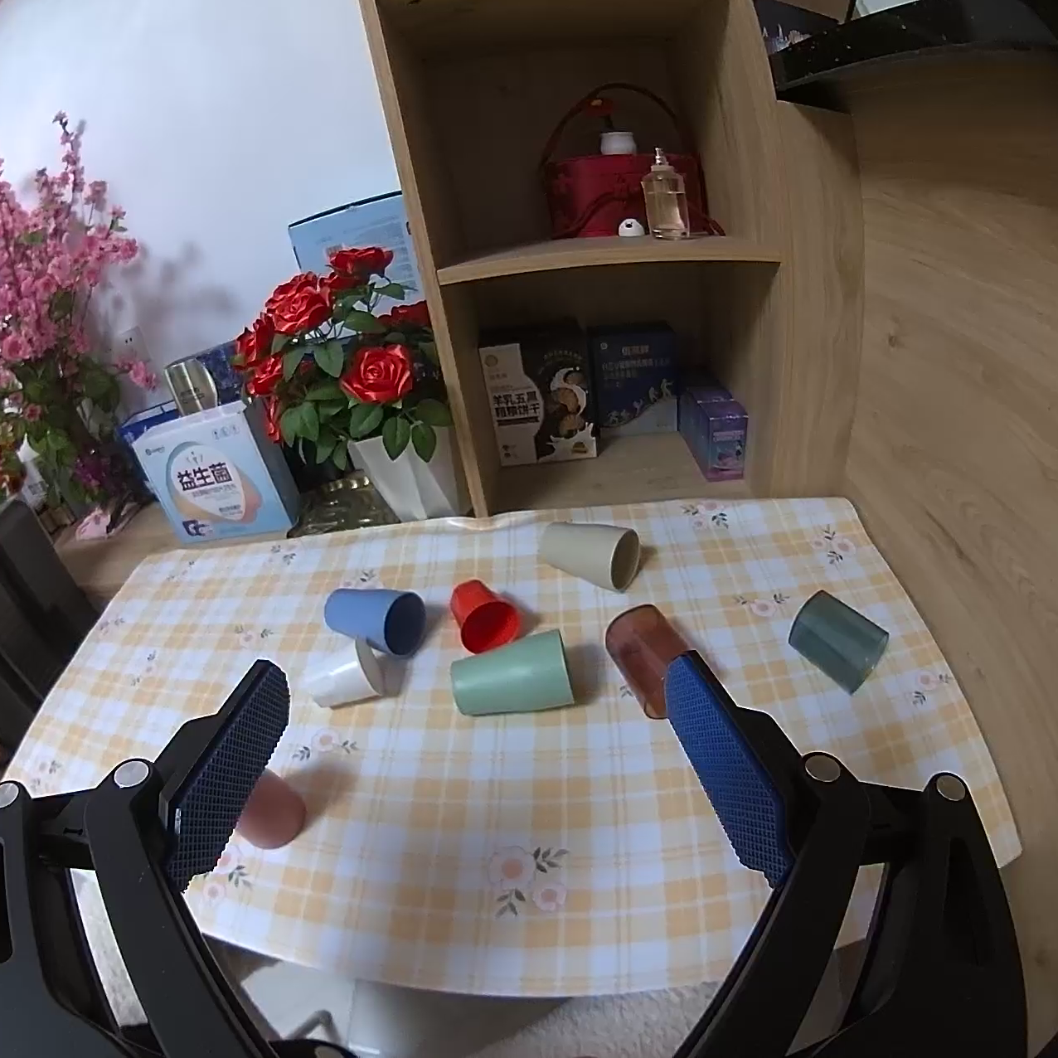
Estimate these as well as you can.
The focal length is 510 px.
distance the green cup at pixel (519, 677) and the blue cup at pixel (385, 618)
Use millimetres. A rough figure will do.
153 mm or so.
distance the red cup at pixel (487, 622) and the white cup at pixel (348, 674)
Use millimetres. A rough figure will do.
152 mm or so.
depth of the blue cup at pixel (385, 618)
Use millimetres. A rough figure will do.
Roughly 504 mm.
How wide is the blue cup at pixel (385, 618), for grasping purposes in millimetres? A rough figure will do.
Maybe 59 mm.
